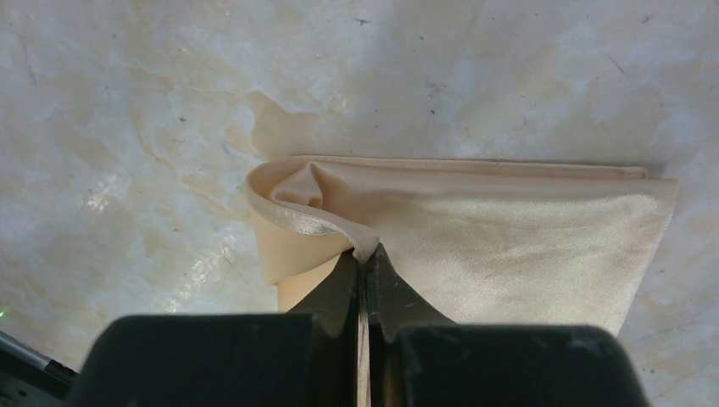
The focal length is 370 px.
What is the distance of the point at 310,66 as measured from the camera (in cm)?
14.8

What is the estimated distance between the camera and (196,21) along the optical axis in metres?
0.144

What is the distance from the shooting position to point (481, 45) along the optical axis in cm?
13.8

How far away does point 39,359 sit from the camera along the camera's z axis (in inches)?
9.92

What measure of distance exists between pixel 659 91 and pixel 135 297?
28.0 centimetres

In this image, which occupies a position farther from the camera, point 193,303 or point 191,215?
point 193,303

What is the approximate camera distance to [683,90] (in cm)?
13.8

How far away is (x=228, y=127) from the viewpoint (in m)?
0.163

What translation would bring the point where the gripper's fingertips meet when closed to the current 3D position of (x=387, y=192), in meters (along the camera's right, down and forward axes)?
(0.009, -0.024, 0.013)

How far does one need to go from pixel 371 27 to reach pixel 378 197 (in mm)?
69

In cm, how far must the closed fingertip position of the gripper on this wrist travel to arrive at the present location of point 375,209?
2.5

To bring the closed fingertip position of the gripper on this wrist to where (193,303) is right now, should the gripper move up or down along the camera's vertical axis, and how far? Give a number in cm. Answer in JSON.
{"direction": "down", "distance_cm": 4.0}

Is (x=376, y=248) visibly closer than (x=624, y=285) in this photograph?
Yes

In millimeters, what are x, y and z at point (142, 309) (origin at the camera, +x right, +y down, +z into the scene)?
(-135, 64, 220)

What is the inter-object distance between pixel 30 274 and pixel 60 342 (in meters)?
0.057

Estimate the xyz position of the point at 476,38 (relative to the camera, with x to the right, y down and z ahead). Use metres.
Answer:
(0.042, -0.062, 0.137)

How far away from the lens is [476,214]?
16.4 cm

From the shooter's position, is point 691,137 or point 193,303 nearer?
point 691,137

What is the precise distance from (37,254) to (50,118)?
0.296ft

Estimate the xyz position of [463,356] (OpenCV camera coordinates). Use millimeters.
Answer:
(8, 13, 31)

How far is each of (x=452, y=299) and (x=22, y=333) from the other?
0.281m

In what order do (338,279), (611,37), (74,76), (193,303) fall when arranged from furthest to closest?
(193,303) → (74,76) → (611,37) → (338,279)

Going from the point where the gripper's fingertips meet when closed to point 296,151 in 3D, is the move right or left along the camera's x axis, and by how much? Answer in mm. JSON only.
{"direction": "left", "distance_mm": 31}

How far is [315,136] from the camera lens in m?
0.161

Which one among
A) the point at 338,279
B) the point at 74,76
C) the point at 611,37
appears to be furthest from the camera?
the point at 74,76

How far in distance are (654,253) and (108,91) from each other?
0.261m

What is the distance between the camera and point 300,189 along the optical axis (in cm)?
15.8
